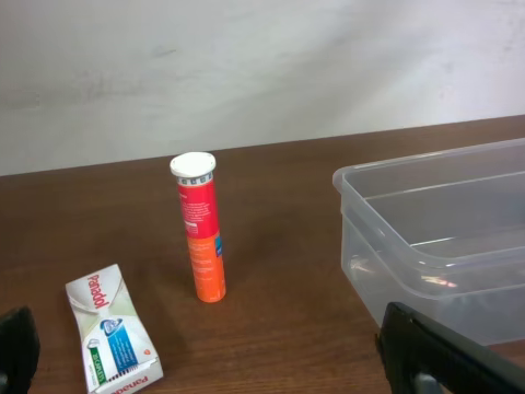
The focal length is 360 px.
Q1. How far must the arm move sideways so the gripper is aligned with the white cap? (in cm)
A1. left: 1.4

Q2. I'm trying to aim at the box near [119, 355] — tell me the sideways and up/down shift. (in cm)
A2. left: 6.5, down: 13.7

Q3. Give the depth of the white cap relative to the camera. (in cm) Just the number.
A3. 26.7

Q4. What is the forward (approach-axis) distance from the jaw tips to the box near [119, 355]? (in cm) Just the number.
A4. 10.4

